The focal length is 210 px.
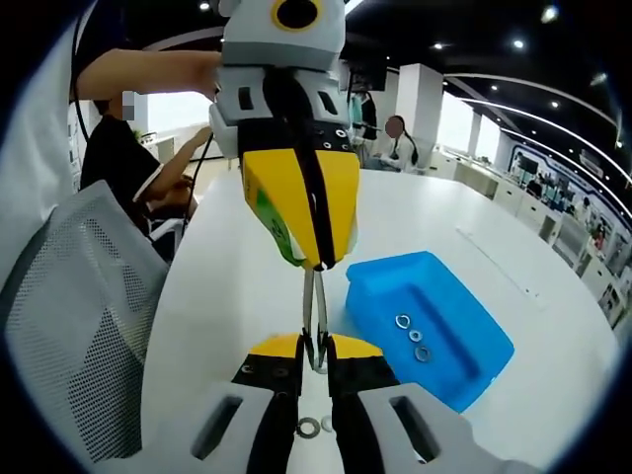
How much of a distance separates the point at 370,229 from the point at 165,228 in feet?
2.105

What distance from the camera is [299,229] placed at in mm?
72

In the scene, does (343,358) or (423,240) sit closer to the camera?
(343,358)

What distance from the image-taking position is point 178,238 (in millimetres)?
639

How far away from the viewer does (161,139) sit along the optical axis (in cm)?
268.8

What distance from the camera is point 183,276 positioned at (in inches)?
9.01

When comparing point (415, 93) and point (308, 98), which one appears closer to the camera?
point (308, 98)

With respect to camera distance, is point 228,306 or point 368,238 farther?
point 368,238

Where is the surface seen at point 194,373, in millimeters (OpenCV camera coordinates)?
(-110, 117, 133)

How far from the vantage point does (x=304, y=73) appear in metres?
0.103

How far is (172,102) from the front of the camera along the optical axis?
2.697m

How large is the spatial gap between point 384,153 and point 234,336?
2451mm

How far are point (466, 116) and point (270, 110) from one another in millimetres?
6167

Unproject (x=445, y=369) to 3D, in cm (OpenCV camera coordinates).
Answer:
(13.0, 13.0, 15.2)

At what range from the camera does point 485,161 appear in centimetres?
371.4

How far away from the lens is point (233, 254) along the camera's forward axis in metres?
0.280

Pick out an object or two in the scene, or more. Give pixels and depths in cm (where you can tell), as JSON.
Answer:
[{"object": "loose washer", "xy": [307, 427]}, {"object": "blue container", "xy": [435, 331], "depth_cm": 19.4}, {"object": "table", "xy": [228, 295], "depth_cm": 21.8}, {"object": "tweezers", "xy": [313, 315]}]

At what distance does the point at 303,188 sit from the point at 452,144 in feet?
18.717
